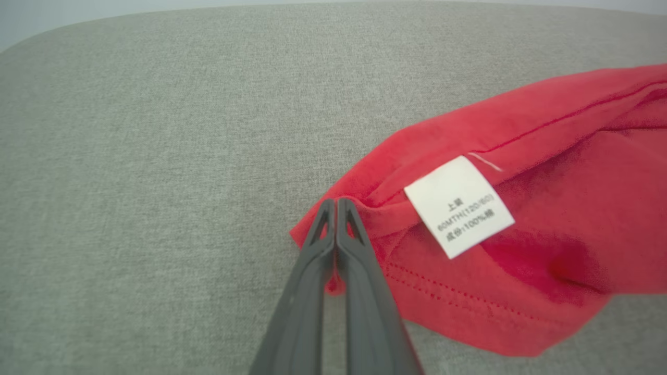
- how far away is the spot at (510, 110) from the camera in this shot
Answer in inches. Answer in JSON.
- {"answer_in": 4.0}
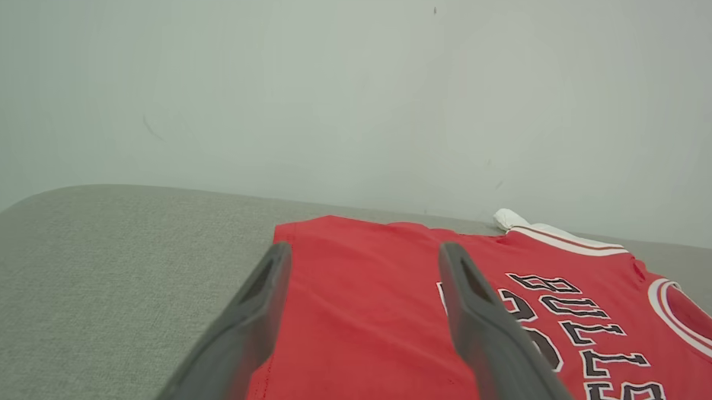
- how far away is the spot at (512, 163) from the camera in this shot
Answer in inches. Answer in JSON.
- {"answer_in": 24.9}
